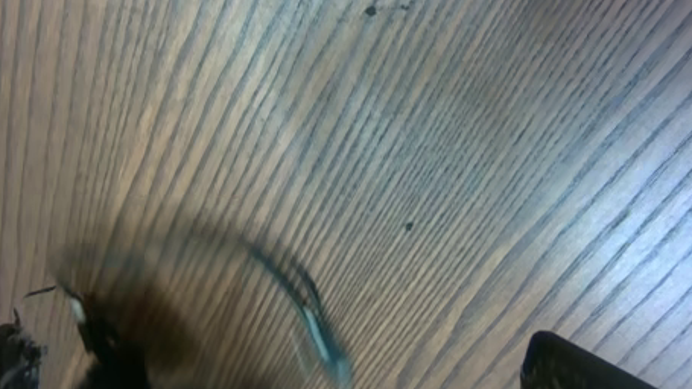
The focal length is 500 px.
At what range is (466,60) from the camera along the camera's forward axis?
0.184 m

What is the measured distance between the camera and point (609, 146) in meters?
0.190

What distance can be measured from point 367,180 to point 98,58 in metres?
0.129

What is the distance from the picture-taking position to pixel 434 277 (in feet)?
0.737

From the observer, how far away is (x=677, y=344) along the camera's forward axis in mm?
220

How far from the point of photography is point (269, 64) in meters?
0.195

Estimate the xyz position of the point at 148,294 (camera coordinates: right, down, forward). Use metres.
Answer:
(-0.107, 0.054, 0.257)

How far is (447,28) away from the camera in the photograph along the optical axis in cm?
18.0

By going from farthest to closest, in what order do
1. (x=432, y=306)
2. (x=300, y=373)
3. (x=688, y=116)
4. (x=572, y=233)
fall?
(x=300, y=373) → (x=432, y=306) → (x=572, y=233) → (x=688, y=116)

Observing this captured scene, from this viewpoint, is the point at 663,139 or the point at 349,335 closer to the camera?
the point at 663,139

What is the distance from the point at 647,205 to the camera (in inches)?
7.76

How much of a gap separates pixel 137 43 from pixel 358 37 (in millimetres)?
94

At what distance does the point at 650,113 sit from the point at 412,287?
4.44 inches

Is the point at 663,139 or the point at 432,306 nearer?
the point at 663,139

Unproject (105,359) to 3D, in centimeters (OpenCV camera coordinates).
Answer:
(-14.2, 9.8, 27.9)

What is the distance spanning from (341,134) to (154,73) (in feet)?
0.279

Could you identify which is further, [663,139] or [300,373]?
[300,373]

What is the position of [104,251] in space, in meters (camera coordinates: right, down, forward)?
(-0.129, 0.030, 0.250)

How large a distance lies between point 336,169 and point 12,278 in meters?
0.210

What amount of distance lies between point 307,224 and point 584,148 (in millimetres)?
113

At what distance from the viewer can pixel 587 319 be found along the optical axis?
0.727ft

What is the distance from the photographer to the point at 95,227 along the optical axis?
24.4cm

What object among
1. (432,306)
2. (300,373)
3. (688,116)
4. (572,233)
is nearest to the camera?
(688,116)
